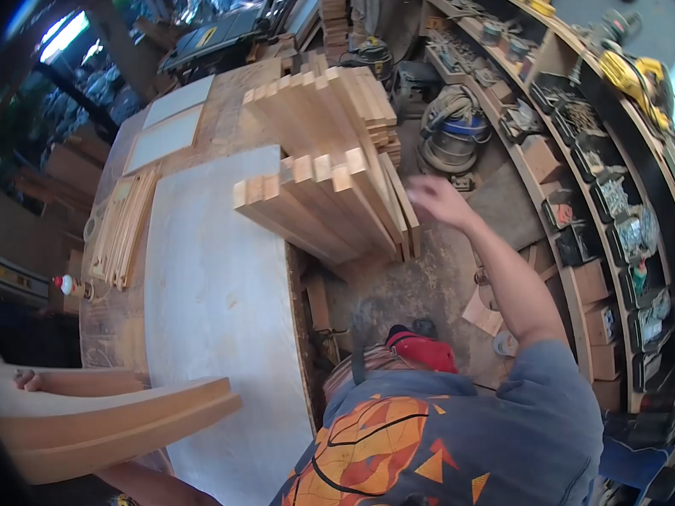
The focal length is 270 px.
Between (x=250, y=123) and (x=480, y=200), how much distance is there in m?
1.318

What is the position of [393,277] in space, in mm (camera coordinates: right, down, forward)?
(312, 140, 1462)

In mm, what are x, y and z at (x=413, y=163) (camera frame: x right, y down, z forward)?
(487, -580, 1587)

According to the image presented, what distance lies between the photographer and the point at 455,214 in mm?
426

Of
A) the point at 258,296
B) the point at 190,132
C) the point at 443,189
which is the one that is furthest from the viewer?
the point at 190,132

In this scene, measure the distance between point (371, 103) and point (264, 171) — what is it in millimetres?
584

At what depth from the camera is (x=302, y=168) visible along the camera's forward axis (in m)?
0.487

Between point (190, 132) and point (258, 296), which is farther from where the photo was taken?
point (190, 132)

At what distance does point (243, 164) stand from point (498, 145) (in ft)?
4.851

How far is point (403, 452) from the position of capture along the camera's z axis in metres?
0.177

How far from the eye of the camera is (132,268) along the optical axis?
663 mm

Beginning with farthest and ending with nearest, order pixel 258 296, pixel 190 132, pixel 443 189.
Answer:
pixel 190 132 → pixel 258 296 → pixel 443 189

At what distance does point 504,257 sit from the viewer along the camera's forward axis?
35.0 cm

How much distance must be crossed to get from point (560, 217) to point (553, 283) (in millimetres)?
474

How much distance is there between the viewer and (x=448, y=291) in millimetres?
1391

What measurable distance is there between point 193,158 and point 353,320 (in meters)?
1.089

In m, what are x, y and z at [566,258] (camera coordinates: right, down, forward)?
(0.762, 0.024, 0.635)

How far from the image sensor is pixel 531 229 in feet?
3.364

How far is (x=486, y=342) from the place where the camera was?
1.298m

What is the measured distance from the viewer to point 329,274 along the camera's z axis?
1.386 metres

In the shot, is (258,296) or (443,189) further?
(258,296)

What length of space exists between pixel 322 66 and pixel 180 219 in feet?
3.201
